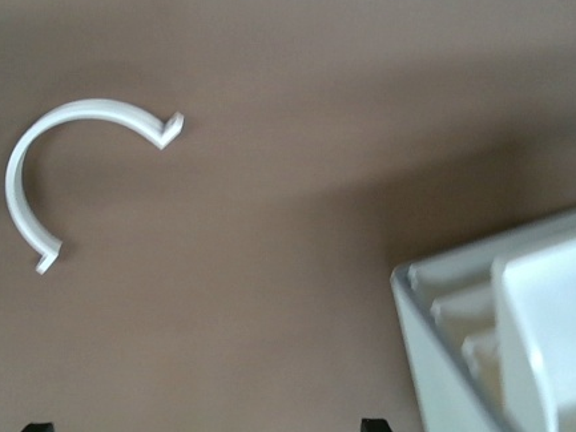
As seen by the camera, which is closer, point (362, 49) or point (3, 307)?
point (362, 49)

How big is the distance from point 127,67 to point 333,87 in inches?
7.00

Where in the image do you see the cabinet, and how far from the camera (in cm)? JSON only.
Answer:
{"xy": [559, 350], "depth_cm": 36.1}

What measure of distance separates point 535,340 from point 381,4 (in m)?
0.29

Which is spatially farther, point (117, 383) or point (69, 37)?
point (117, 383)

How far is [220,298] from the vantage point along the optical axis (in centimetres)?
53.9

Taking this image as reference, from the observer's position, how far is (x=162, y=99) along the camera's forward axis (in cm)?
43.6

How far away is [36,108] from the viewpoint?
417 millimetres

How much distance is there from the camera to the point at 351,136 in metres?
0.49

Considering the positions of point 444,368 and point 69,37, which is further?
point 444,368

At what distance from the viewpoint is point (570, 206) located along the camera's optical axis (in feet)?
1.90

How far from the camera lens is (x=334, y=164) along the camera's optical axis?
0.50 meters

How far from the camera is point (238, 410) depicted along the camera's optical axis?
616mm

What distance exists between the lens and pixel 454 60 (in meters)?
0.48

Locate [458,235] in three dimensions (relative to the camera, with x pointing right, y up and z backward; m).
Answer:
(0.180, -0.022, -0.566)

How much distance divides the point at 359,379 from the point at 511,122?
337 mm

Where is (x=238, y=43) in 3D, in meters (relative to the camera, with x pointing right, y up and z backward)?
(-0.041, 0.143, -0.430)

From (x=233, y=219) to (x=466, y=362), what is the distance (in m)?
0.24
